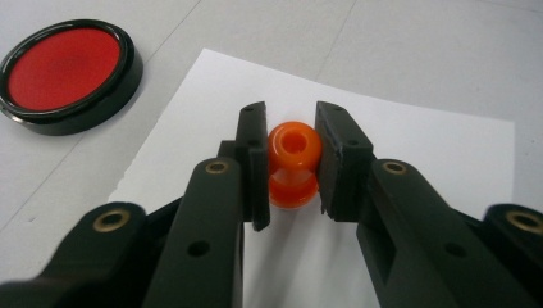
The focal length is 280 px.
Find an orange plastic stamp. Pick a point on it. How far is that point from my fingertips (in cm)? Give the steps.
Where the fingertips would meet: at (283, 142), depth ≈ 10.8 cm
Orange plastic stamp: at (295, 145), depth ≈ 10.4 cm
Forward = object depth - fingertip depth = 10.4 - 10.8 = -0.4 cm
Right of the fingertips ≈ 0.4 cm
Down from the fingertips ≈ 0.1 cm
Straight-line distance = sqrt(forward^2 + right^2 + down^2) = sqrt((-0.4)^2 + 0.4^2 + 0.1^2) = 0.6 cm
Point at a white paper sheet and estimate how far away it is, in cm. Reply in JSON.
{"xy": [306, 272], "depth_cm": 10.1}
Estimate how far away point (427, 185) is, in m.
0.069
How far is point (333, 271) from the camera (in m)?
0.101
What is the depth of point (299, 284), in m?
0.100
